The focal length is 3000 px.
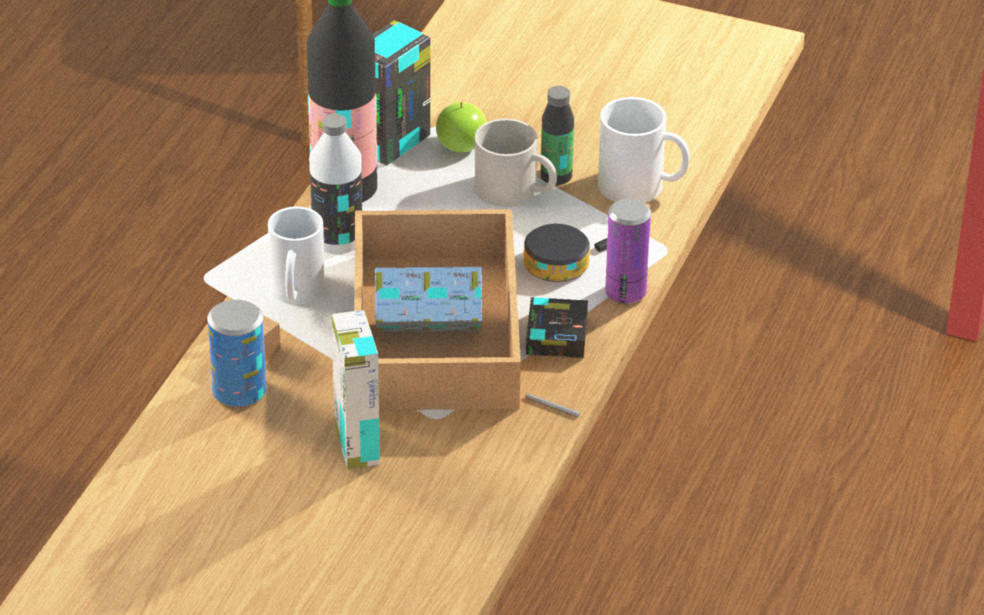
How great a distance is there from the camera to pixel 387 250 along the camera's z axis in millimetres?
3860

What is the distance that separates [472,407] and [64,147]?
2122 mm

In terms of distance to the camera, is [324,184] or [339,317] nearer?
[339,317]

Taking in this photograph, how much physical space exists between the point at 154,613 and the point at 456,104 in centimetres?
95.7

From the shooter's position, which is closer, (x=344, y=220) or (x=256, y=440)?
(x=256, y=440)

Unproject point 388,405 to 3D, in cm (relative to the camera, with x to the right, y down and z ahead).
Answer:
(-12.5, 11.9, 364.1)

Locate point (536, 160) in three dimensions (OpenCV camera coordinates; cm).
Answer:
(5.8, -19.3, 392.6)

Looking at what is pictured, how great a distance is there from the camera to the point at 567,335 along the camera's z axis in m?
3.71

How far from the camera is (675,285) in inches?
208.03

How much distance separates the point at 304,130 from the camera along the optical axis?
557.1cm

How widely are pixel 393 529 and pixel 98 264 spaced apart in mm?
1944

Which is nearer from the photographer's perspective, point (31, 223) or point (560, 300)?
point (560, 300)

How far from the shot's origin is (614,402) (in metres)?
5.04

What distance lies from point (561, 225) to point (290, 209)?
355 millimetres

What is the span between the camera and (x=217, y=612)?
3.38m

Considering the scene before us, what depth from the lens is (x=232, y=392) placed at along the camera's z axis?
362.8 centimetres

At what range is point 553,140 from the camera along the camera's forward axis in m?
3.95
